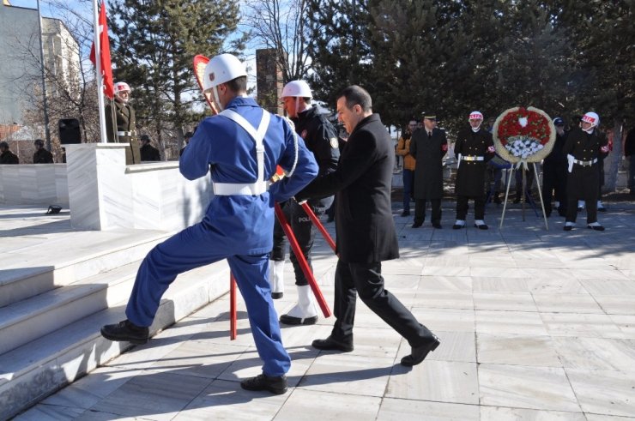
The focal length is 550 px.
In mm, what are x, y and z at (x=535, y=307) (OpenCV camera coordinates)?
(2010, 896, 5074)

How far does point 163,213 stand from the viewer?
7.76 meters

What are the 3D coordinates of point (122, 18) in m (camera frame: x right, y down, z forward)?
(-7.68, -7.56, 21.59)

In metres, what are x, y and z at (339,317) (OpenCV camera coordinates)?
(0.16, 0.79, 4.06)

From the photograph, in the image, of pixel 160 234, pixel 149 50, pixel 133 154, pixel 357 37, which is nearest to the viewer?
pixel 160 234

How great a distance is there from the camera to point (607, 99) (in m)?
12.9

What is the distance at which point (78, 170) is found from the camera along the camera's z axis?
6.20 metres

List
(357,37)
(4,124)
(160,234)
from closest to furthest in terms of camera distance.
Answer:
(160,234), (357,37), (4,124)

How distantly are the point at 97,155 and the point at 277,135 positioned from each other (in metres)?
3.47

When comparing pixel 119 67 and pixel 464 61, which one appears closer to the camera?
pixel 464 61

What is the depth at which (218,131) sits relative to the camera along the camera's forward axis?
312 centimetres

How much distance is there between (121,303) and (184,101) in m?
19.3

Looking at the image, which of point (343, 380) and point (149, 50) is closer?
point (343, 380)

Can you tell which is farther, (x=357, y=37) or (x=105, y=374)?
(x=357, y=37)

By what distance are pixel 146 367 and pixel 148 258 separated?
0.97m

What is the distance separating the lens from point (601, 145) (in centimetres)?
945

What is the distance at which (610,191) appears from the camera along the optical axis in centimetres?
1510

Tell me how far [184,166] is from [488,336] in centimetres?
273

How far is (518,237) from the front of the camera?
8.87 m

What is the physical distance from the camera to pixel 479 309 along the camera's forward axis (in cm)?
505

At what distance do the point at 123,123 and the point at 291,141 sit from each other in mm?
6830

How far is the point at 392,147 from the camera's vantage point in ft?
12.3

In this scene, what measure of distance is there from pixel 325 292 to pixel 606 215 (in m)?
7.80
